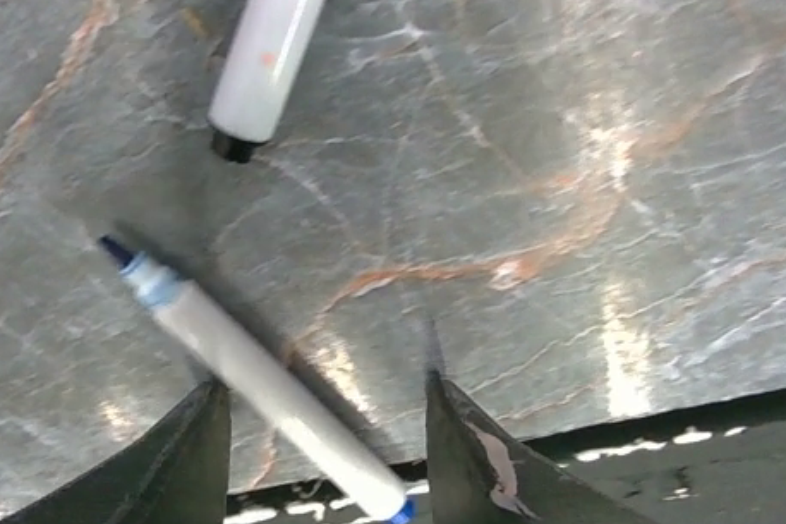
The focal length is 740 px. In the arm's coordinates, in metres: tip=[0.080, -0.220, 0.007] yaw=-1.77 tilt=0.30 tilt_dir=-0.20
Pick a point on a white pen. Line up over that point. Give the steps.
White pen: at (187, 313)
Where the gripper would land: (324, 395)
Error right in the picture: about -0.026 m
Error up in the picture: about 0.021 m
Picture right, in the arm's axes = (cos(yaw), sin(yaw)) = (cos(-1.77), sin(-1.77)) = (-0.198, -0.980)
Picture up, in the arm's axes = (-sin(yaw), cos(yaw)) = (0.980, -0.198)
Move = error right * picture right + error up * picture up = -0.026 * (-0.198, -0.980) + 0.021 * (0.980, -0.198) = (0.026, 0.021) m
Target = tip + move = (0.080, -0.220) + (0.026, 0.021) = (0.106, -0.199) m
Distance to move = sqrt(0.026^2 + 0.021^2) = 0.033 m
Lined up already (within 0.02 m)? 0.033 >= 0.02, so no
